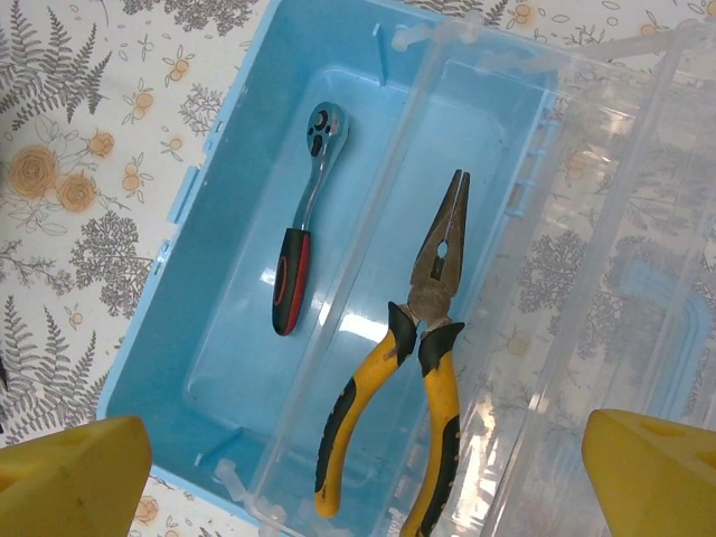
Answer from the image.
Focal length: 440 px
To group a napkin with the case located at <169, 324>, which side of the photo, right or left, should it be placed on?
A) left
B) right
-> A) left
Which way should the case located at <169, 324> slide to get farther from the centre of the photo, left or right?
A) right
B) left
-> B) left
